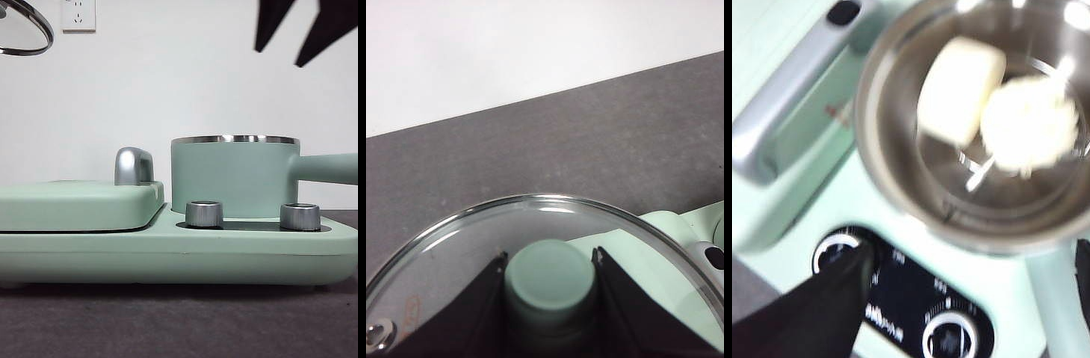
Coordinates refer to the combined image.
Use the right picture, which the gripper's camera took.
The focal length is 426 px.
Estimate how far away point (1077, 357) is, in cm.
20.5
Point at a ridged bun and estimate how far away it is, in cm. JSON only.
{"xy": [1030, 125], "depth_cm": 22.6}
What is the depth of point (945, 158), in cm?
26.6
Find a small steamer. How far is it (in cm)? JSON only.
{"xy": [1006, 107], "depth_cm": 22.9}
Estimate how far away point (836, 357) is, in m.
0.098
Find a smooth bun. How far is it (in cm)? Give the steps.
Location: (959, 88)
Edge pixels: (935, 136), (982, 42)
Apparent size = sqrt((982 - 935)**2 + (136 - 42)**2) = 105 px
Real size ~ 6.1 cm
Depth = focal length * real size / apparent size = 426 * 6.1 / 105 = 24.7 cm
